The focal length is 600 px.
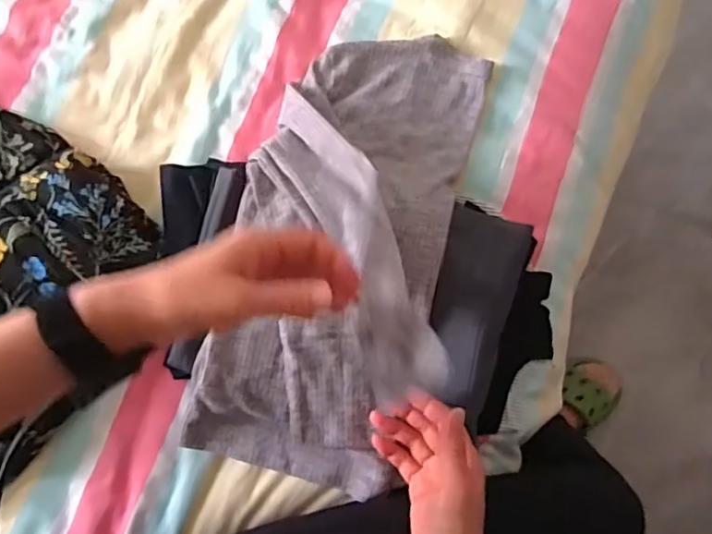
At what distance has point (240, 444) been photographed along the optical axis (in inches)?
21.65

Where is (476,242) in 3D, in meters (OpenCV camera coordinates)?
(0.108, -0.022, 0.541)

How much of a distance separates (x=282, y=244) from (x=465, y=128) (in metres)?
0.331

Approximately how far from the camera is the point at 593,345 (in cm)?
118.4

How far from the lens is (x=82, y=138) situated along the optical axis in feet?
2.030

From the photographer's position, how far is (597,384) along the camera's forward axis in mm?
1008

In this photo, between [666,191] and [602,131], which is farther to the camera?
[666,191]

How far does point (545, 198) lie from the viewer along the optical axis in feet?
2.074

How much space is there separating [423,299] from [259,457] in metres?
0.205

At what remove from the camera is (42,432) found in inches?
20.94

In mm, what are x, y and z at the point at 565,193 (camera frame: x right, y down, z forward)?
(221, -77, 639)

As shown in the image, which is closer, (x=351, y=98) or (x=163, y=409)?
(x=163, y=409)

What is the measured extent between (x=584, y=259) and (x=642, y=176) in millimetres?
644

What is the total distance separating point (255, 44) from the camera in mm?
653

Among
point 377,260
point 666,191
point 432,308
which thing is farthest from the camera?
point 666,191

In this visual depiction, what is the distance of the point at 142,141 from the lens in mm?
628

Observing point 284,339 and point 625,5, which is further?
point 625,5

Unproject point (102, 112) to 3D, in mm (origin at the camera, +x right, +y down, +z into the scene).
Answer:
(-268, -163, 629)

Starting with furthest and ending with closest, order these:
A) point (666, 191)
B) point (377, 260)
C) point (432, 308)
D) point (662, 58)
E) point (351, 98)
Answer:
1. point (666, 191)
2. point (662, 58)
3. point (351, 98)
4. point (432, 308)
5. point (377, 260)

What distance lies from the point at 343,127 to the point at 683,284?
82.6cm

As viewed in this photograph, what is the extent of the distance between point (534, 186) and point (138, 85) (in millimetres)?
431

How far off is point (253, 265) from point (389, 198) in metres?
0.232

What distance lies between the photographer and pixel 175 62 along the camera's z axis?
644mm
